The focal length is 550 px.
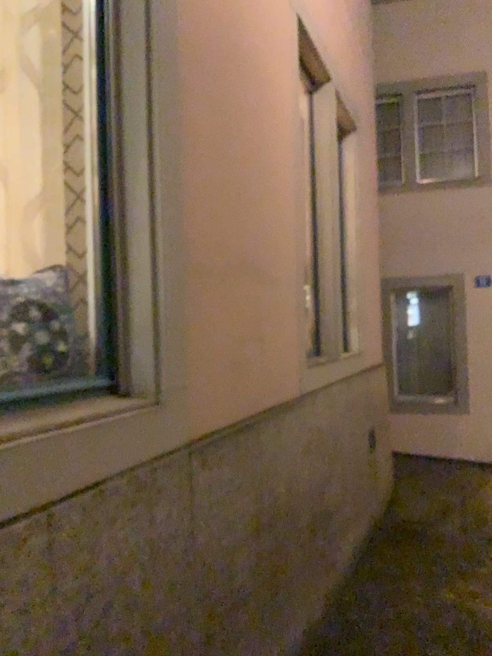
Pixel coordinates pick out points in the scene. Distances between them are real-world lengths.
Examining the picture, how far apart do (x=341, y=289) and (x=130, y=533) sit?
3.14 metres

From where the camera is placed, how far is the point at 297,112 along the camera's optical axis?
10.6ft

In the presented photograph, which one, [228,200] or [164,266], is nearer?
[164,266]

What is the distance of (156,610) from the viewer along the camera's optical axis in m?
1.46

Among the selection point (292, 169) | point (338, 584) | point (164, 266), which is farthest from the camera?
point (338, 584)

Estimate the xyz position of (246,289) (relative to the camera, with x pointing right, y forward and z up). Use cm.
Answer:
(0, 231, 13)

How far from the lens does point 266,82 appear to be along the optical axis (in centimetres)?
265

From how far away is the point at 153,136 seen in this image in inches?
64.0

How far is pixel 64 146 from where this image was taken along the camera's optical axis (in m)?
1.83

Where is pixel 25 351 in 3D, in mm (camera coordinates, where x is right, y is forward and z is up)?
(-550, 1386, -76)

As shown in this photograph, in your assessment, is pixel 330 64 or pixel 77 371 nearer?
pixel 77 371

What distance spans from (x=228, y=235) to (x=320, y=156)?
202cm

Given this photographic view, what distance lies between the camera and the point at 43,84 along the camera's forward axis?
1805mm

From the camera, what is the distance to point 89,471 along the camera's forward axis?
1253mm

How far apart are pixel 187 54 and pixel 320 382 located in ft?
6.91

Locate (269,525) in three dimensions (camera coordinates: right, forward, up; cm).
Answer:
(10, 233, -86)

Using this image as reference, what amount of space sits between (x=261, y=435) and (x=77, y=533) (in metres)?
1.23

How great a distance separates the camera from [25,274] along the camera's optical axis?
1.73 m

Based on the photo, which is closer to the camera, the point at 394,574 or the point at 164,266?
the point at 164,266

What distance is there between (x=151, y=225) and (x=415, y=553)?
3624 mm

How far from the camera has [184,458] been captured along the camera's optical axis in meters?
1.69

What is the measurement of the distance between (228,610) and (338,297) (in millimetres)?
2647

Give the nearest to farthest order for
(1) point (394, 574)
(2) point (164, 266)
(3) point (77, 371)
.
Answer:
(3) point (77, 371)
(2) point (164, 266)
(1) point (394, 574)
